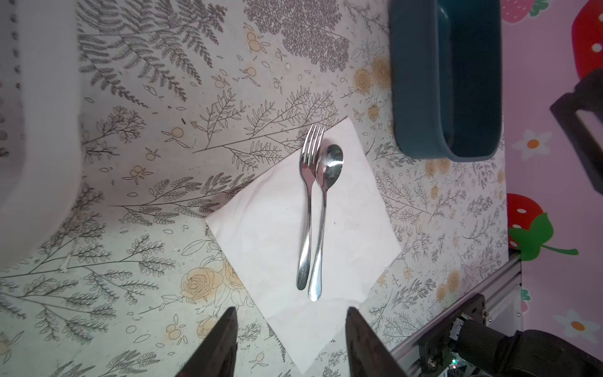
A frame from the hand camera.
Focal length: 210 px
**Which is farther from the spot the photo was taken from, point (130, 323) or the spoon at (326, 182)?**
the spoon at (326, 182)

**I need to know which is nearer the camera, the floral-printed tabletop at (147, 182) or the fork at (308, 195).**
the floral-printed tabletop

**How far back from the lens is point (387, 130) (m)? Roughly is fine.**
roughly 0.29 metres

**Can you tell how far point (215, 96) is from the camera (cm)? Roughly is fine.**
roughly 19 centimetres

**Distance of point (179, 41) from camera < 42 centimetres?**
yes

